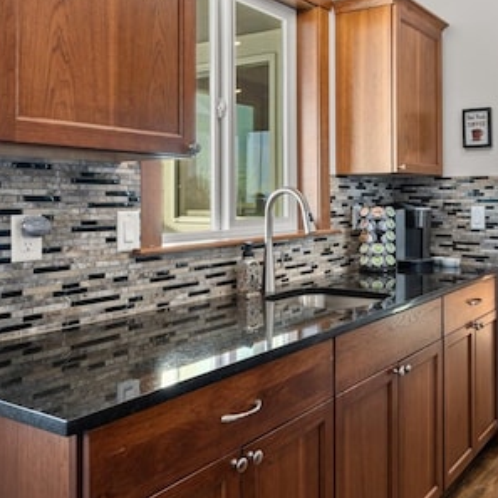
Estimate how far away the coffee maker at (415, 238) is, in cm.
312.7
